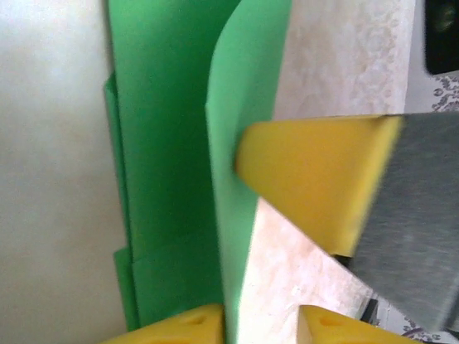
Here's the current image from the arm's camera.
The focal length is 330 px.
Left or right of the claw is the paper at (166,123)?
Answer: left
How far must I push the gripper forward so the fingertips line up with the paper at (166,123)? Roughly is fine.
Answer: 21 millimetres
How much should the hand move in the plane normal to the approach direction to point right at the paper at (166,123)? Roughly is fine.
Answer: 27 millimetres to the left / 52 millimetres up
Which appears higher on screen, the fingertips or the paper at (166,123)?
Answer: the paper at (166,123)
